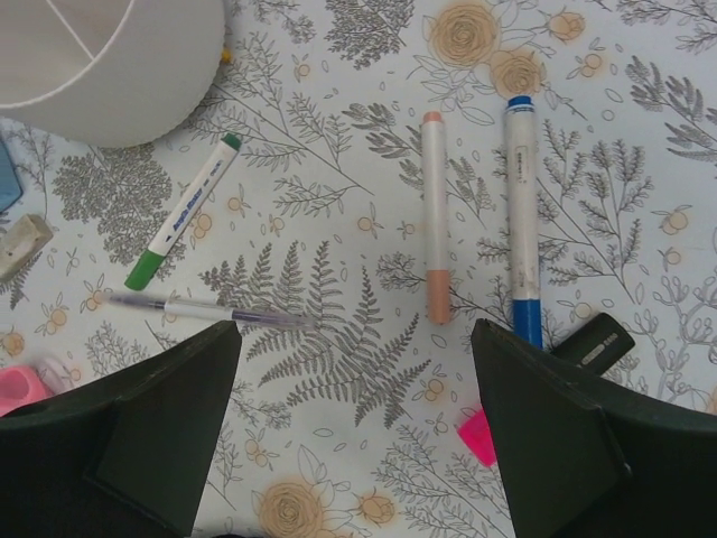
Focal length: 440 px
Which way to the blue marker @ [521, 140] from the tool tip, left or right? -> Right.
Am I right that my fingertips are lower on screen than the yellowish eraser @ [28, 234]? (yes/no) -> Yes.
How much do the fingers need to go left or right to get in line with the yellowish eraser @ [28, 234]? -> Left: 231 millimetres.
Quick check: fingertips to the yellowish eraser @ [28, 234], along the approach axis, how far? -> Approx. 135 millimetres.
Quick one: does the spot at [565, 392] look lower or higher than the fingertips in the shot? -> Lower.
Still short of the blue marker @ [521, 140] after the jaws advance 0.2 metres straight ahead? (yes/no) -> No.
